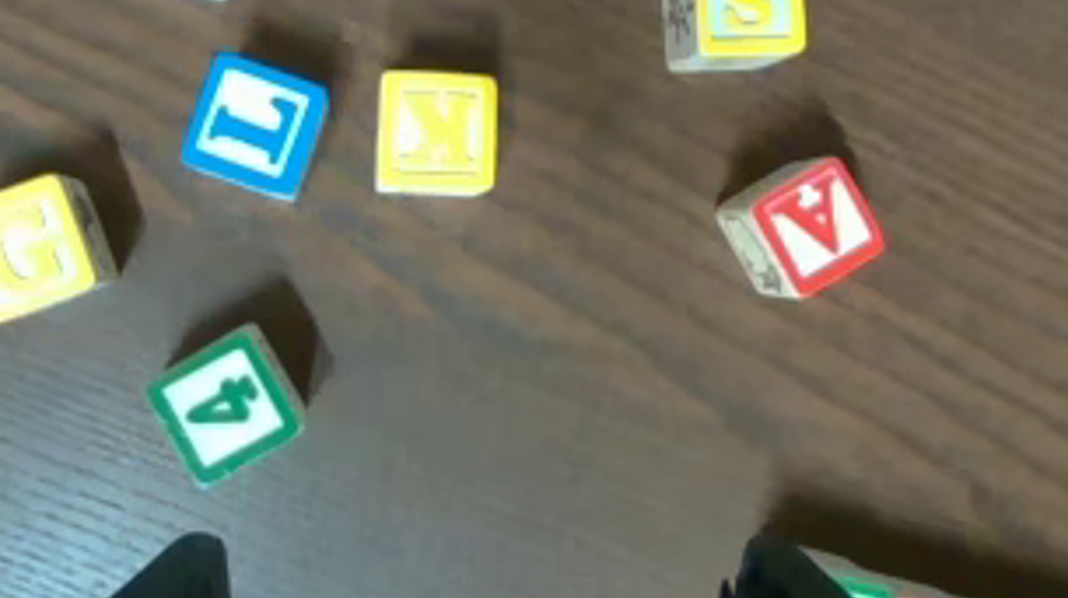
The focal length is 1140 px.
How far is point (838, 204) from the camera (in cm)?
30.5
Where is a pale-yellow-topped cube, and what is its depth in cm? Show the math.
Position in the image: (435, 106)
Edges: (435, 75), (435, 194)
Apparent size = 194 − 75 = 119 px
Physical size ≈ 3.1 cm
Depth = focal length × physical size ÷ apparent size = 1140 × 3.1 ÷ 119 = 29.7 cm
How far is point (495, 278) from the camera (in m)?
0.325
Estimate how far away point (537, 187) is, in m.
0.327
